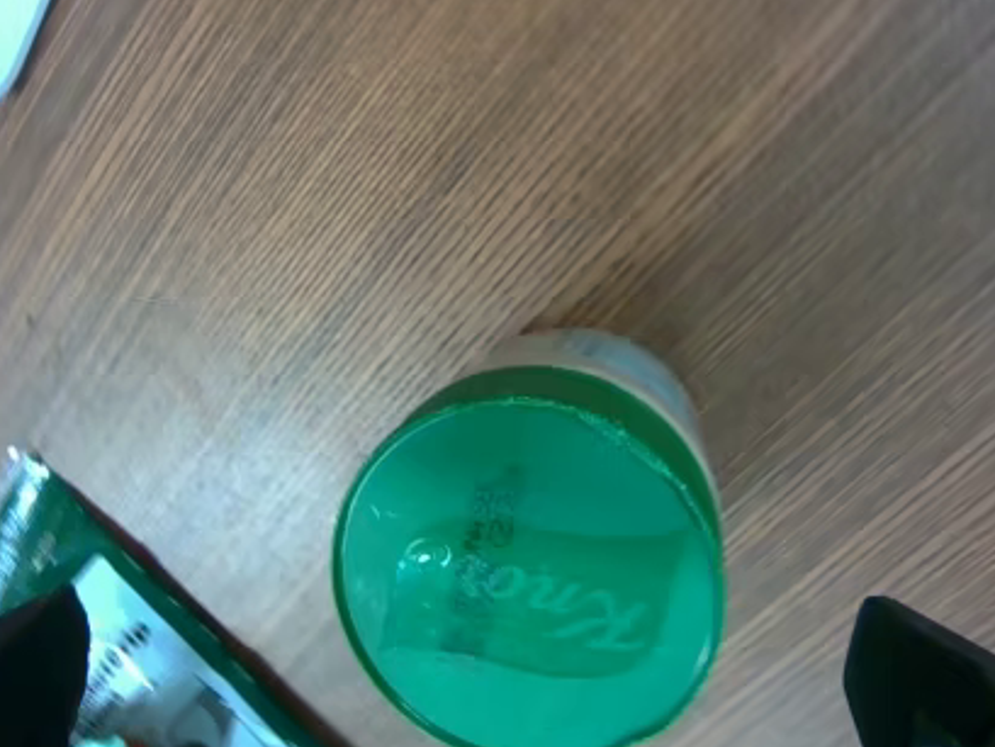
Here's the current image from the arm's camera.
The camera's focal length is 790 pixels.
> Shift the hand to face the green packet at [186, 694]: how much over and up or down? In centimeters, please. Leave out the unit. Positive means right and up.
-8.6, -12.5
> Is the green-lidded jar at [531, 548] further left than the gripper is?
No
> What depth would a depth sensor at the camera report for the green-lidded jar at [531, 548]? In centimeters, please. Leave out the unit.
12.4
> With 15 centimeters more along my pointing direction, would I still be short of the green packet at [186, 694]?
No
